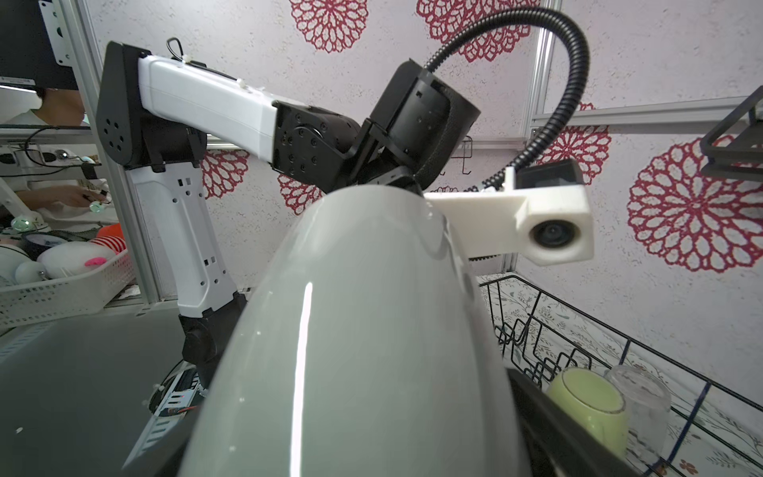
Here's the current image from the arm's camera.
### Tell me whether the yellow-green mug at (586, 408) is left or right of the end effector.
right

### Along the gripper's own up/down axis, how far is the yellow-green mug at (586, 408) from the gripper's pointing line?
183 millimeters down

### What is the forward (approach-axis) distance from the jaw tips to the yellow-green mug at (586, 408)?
101 millimeters

